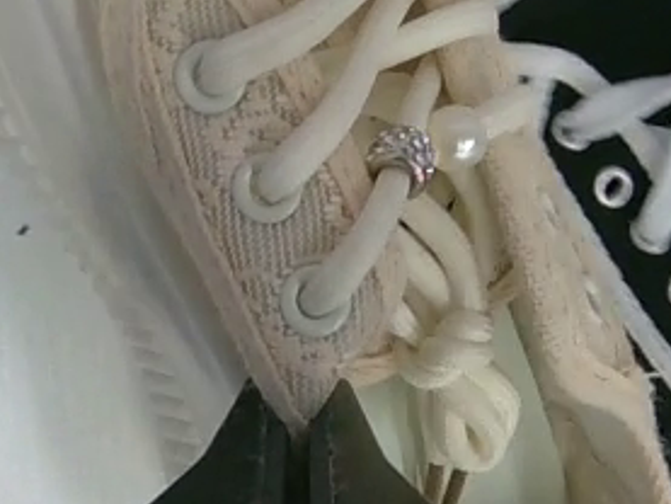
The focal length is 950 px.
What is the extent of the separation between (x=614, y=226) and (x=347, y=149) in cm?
11.0

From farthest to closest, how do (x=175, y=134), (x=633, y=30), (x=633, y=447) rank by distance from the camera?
(x=633, y=30) → (x=633, y=447) → (x=175, y=134)

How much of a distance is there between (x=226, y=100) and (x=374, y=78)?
0.077 feet

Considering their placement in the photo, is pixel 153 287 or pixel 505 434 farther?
pixel 505 434

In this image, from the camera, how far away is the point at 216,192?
120 mm

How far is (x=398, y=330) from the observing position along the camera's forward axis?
14.3 cm

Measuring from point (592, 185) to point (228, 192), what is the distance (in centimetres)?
12.1

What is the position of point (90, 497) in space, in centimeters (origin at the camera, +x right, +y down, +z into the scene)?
(-6.2, 6.2, 23.5)

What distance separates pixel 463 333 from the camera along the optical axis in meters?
0.15

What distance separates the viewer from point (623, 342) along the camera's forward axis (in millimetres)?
154

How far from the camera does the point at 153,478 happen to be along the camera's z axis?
0.24 meters

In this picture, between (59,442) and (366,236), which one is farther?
(59,442)

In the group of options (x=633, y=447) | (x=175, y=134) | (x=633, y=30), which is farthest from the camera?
(x=633, y=30)

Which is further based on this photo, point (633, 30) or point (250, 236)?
point (633, 30)

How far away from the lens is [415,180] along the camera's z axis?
13.0cm

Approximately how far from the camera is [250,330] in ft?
0.40

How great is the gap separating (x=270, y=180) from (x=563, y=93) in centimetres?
11.7

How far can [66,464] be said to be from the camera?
230 mm

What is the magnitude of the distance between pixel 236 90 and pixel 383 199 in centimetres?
2.4

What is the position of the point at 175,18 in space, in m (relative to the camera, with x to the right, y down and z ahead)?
(-0.020, -0.029, 0.120)

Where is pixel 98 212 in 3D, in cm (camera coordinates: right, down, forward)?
(-3.3, -0.5, 13.0)

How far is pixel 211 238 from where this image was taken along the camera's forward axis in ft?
0.40
